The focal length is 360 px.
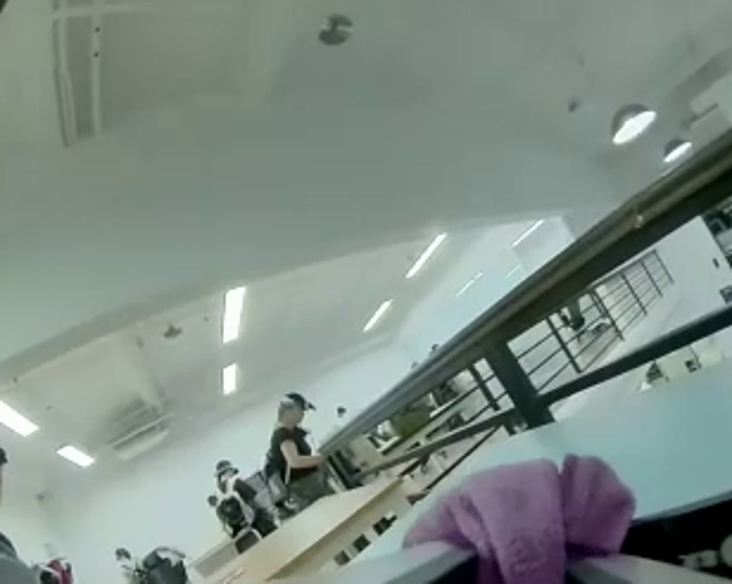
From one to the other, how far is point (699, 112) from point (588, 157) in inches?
67.82

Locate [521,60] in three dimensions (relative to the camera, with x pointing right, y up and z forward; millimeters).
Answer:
(1237, 2220, 2950)

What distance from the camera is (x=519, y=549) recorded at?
71 millimetres

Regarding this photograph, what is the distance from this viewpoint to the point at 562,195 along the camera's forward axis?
3.957m

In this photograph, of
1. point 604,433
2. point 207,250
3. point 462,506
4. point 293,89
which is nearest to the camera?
point 462,506

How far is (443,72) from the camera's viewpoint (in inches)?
117.33

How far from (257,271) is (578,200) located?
153.75 inches

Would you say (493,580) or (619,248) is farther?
(619,248)

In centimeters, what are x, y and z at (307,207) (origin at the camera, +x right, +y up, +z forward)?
(-41.5, 58.5, 267.7)

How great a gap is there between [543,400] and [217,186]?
2426 millimetres

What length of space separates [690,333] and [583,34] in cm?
369.2

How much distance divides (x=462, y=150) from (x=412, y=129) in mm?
524

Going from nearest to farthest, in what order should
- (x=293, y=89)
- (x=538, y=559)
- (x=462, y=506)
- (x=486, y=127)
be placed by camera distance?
(x=538, y=559) < (x=462, y=506) < (x=293, y=89) < (x=486, y=127)

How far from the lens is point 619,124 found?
2686mm

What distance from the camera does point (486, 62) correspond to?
2.945 m

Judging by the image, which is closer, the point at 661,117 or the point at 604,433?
the point at 604,433

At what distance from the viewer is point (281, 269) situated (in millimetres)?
2523

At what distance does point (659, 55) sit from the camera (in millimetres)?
2844

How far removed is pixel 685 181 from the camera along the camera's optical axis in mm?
375

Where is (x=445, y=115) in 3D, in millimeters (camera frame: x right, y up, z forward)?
(642, 1677, 3288)

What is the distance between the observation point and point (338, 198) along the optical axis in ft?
9.114

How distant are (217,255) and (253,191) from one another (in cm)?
49.2

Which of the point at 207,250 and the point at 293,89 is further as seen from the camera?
the point at 293,89
